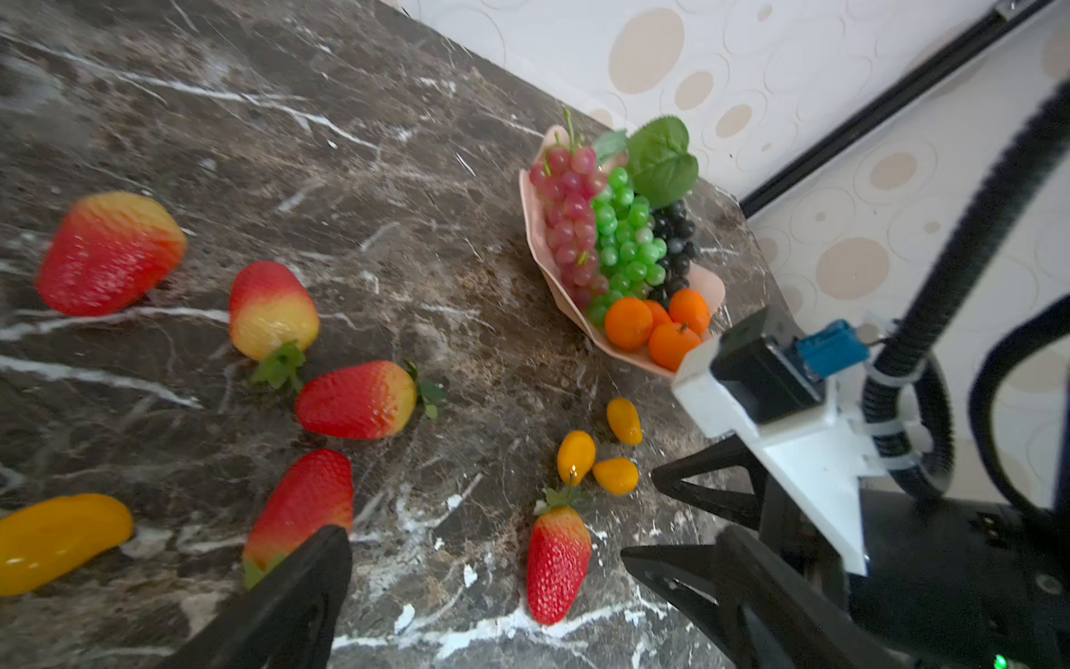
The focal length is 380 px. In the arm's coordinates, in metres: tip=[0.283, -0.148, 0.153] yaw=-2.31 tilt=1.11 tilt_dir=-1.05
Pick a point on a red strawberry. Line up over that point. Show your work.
Red strawberry: at (310, 503)
Where the gripper would land: (382, 568)
Error right in the image ≈ -0.043 m
Error up in the image ≈ 0.023 m
Image right, in the arm's axes = (cos(yaw), sin(yaw)) = (cos(-2.31), sin(-2.31)) = (-0.674, -0.739)
Image up, in the arm's axes = (-sin(yaw), cos(yaw)) = (0.739, -0.674)
Move = error right × image right + error up × image up = -0.043 × (-0.674, -0.739) + 0.023 × (0.739, -0.674) = (0.046, 0.016) m
Goal = tip + move = (0.283, -0.148) + (0.046, 0.016) = (0.329, -0.132) m
Length of the move = √(0.046² + 0.016²) = 0.049 m
Lined up already (within 0.02 m)? 0.049 ≥ 0.02, so no
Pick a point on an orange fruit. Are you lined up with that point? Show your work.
Orange fruit: at (630, 321)
Where the gripper would land: (382, 568)
Error right in the image ≈ 0.160 m
Error up in the image ≈ 0.170 m
Image right, in the arm's axes = (cos(yaw), sin(yaw)) = (cos(-2.31), sin(-2.31)) = (-0.674, -0.739)
Image up, in the arm's axes = (-sin(yaw), cos(yaw)) = (0.739, -0.674)
Move = error right × image right + error up × image up = 0.160 × (-0.674, -0.739) + 0.170 × (0.739, -0.674) = (0.018, -0.233) m
Goal = tip + move = (0.283, -0.148) + (0.018, -0.233) = (0.301, -0.381) m
Length of the move = √(0.018² + (-0.233)²) = 0.234 m
Lined up (within 0.02 m)? 0.234 ≥ 0.02, so no
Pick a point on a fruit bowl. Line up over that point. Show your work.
Fruit bowl: at (708, 282)
Where the gripper would land: (382, 568)
Error right in the image ≈ 0.279 m
Error up in the image ≈ 0.250 m
Image right, in the arm's axes = (cos(yaw), sin(yaw)) = (cos(-2.31), sin(-2.31)) = (-0.674, -0.739)
Image up, in the arm's axes = (-sin(yaw), cos(yaw)) = (0.739, -0.674)
Move = error right × image right + error up × image up = 0.279 × (-0.674, -0.739) + 0.250 × (0.739, -0.674) = (-0.003, -0.375) m
Goal = tip + move = (0.283, -0.148) + (-0.003, -0.375) = (0.280, -0.523) m
Length of the move = √((-0.003)² + (-0.375)²) = 0.375 m
Lined up already (within 0.02 m)? 0.375 ≥ 0.02, so no
